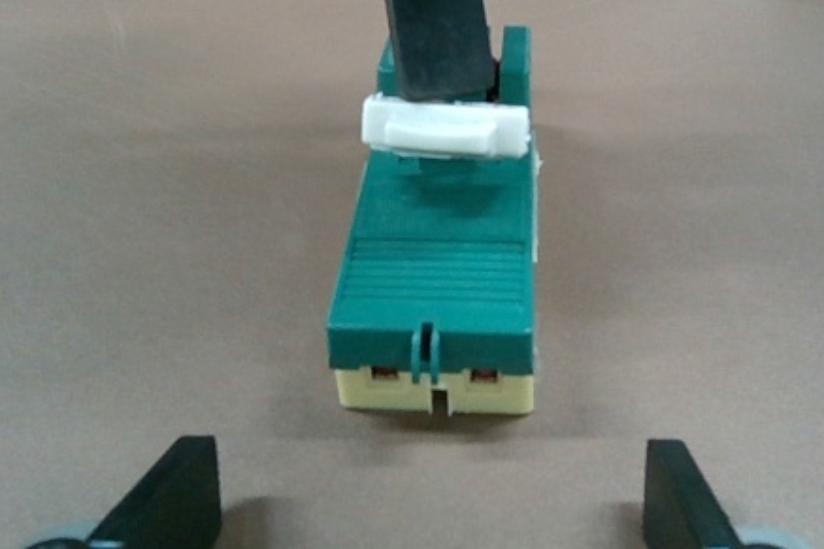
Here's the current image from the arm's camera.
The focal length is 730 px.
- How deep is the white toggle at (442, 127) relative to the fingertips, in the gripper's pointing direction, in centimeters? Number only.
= 1.0
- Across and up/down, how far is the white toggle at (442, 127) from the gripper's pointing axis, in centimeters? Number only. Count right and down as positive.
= 0.2, -8.0
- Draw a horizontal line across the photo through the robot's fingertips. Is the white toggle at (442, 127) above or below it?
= above
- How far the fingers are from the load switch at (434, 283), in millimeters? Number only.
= 46
